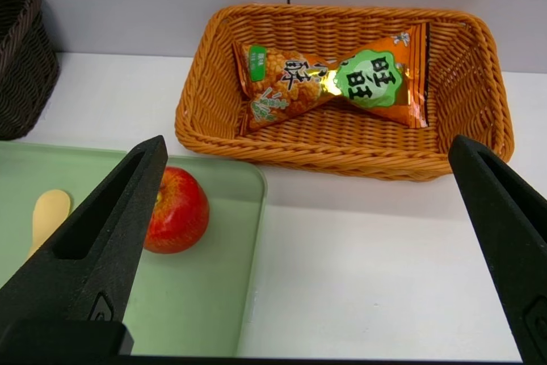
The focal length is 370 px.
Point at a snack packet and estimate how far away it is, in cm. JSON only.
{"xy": [376, 76], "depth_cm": 36.4}
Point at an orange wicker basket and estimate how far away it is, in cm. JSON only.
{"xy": [333, 29], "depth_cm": 41.0}
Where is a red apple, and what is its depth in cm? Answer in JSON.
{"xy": [179, 218], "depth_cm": 31.3}
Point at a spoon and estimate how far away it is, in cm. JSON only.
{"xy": [51, 212], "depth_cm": 39.2}
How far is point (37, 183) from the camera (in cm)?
41.8
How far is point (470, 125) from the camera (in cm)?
34.4
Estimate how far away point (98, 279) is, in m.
0.072
